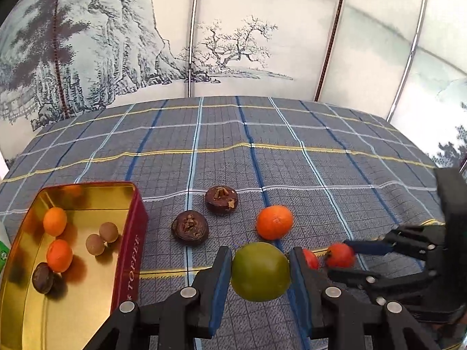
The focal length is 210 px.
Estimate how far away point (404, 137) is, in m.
0.619
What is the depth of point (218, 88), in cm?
65.9
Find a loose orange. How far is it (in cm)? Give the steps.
Location: (275, 222)
Edges: (255, 223), (293, 223)
Apparent size = 293 - 255 = 38 px
True size ≈ 4.1 cm
Distance from the camera = focal length × true size / apparent size = 210 × 4.1 / 38 = 22.7 cm
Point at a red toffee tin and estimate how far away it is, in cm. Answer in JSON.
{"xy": [132, 240], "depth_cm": 17.2}
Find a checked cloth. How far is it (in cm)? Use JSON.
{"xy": [229, 159], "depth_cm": 33.9}
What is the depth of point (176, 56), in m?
0.529
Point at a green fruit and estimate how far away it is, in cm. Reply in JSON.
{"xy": [261, 273], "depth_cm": 10.5}
